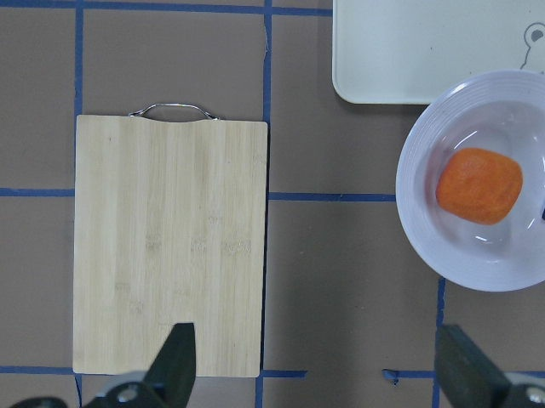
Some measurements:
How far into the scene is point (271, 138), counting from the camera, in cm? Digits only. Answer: 51.6
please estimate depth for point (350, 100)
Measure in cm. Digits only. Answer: 50.6
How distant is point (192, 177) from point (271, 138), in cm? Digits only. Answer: 11.3
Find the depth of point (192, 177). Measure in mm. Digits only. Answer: 507
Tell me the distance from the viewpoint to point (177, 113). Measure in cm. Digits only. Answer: 51.1
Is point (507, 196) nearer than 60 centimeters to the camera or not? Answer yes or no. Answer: Yes
